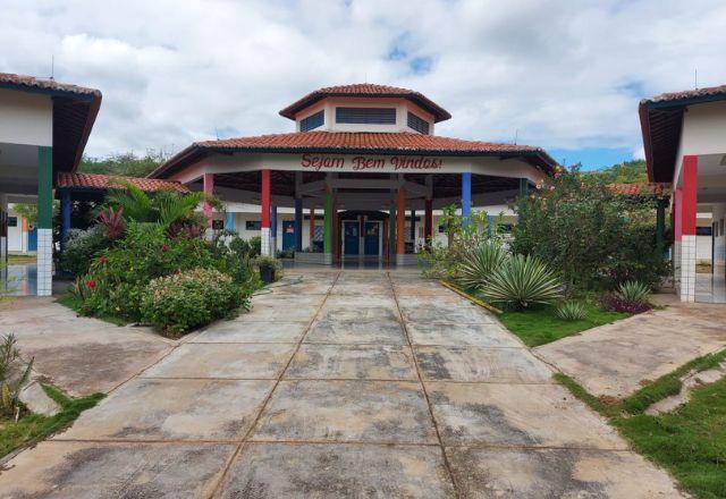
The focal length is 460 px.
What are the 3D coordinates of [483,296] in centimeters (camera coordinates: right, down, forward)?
(275, 107, 1040)

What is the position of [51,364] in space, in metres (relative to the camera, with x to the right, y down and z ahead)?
(-3.91, 1.44, 5.73)

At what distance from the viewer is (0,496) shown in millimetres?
3002

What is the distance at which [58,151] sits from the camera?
1588 centimetres

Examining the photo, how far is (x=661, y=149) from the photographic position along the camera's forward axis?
14.2m

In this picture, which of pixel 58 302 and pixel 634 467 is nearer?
pixel 634 467

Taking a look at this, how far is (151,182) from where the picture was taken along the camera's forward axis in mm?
19766

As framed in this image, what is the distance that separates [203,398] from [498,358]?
3.82m

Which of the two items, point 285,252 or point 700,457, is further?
point 285,252

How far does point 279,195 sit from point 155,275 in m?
17.7

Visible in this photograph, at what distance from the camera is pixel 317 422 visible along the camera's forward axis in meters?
4.13

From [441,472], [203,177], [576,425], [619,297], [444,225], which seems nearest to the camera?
[441,472]

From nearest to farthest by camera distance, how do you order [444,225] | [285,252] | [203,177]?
[444,225]
[203,177]
[285,252]

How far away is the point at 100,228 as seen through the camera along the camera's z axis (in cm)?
1316

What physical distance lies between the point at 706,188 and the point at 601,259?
9.93 meters

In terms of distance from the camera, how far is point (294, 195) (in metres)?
26.2

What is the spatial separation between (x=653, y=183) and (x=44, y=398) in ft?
64.2

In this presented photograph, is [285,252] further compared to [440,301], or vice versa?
[285,252]

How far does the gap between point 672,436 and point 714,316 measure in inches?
262

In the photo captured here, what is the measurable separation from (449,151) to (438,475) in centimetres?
1418

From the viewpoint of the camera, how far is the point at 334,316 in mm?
8836

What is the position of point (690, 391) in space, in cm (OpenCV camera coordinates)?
(358, 156, 501)

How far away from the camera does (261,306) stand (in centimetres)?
984
